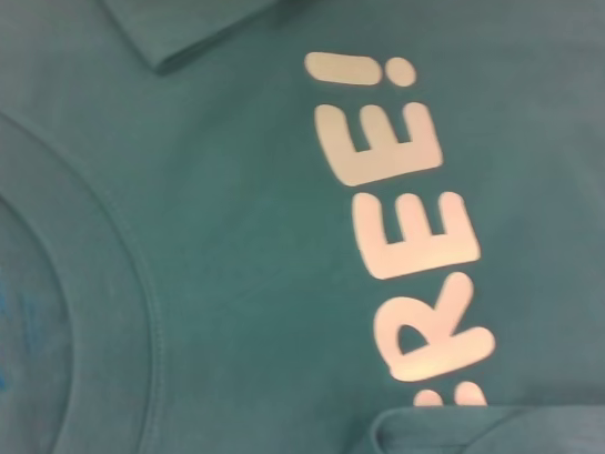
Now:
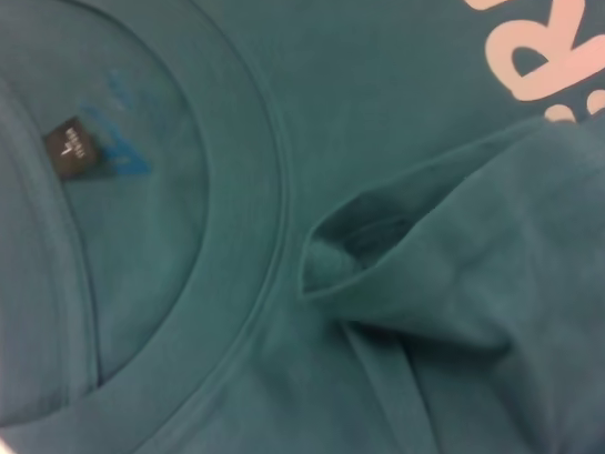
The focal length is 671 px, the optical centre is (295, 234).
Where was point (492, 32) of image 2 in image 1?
[383, 304]
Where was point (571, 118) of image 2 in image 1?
[440, 405]
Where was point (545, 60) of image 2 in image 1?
[426, 343]
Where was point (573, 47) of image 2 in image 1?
[453, 334]
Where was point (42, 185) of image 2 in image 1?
out of view
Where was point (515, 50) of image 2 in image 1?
[401, 327]
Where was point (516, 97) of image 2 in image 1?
[393, 374]
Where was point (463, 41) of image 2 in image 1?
[357, 307]
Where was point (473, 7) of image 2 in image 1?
[372, 274]
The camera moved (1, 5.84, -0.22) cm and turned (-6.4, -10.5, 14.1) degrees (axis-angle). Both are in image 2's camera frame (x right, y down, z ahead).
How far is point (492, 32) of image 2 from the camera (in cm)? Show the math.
Same point in image 1: (383, 304)
Lens distortion: small
With the camera's turn undone = (383, 304) rotated by (6.4, 10.5, -14.1) degrees = (517, 191)
Disparity in y = 191 - 32 = 159 px
Pixels from centre = 191 - 234 = -43 px
Depth = (focal length · move down - pixels from centre · move ahead) / disparity = (671 · 5.84 - (-43) · (-0.22)) / 159 = (3918.64 - 9.46) / 159 = 3909.18 / 159 = 24.6 cm
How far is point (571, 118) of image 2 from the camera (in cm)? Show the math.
Same point in image 1: (440, 405)
Lens distortion: small
With the camera's turn undone = (440, 405) rotated by (6.4, 10.5, -14.1) degrees = (601, 278)
Disparity in y = 278 - 118 = 160 px
Pixels from centre = 278 - 234 = 44 px
Depth = (focal length · move down - pixels from centre · move ahead) / disparity = (671 · 5.84 - 44 · (-0.22)) / 160 = (3918.64 - (-9.68)) / 160 = 3928.32 / 160 = 24.6 cm
